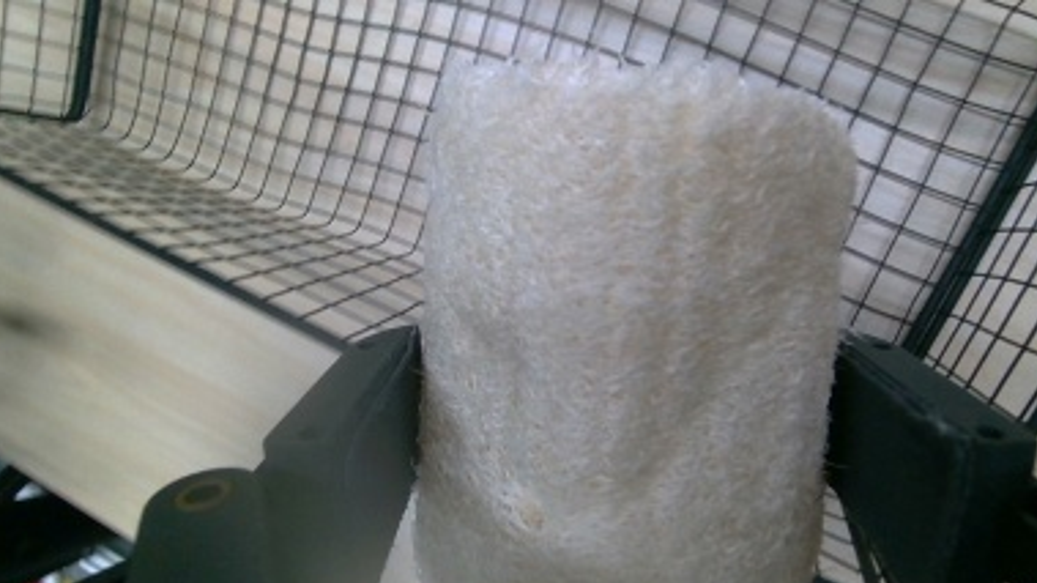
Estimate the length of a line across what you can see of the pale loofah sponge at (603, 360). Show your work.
Actual size ≈ 5.6 cm
Edge pixels: (421, 355), (829, 368)
Apparent size = √((829 − 421)² + (368 − 355)²) = 408 px
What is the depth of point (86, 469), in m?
0.318
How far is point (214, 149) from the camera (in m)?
0.260
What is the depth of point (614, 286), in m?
0.068
